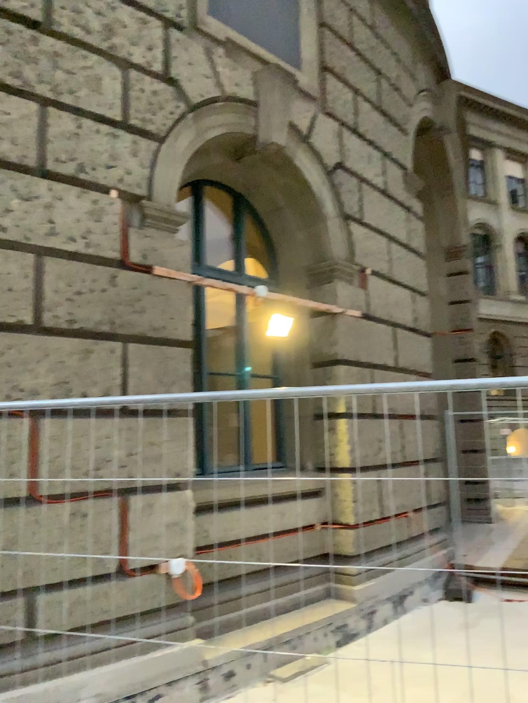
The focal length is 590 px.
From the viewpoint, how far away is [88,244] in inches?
152

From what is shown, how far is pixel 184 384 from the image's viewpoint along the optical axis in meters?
4.32

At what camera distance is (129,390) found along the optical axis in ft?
12.8

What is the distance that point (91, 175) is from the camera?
3982 millimetres

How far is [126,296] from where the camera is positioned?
4.00m

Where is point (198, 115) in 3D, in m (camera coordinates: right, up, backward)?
(-0.52, 1.84, -4.70)

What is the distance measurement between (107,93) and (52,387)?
213 cm

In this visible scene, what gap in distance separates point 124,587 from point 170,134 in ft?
10.6

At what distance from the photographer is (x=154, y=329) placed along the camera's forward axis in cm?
412

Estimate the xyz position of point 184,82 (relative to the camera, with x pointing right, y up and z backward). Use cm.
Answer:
(-62, 207, -463)

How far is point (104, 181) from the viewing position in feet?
13.3

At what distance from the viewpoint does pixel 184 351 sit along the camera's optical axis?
431 cm

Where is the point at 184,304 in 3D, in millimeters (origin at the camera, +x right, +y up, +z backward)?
(-582, 290, -4336)

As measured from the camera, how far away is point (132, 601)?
11.8 ft

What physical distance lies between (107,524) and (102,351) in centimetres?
109

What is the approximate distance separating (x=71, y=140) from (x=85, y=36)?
0.80m
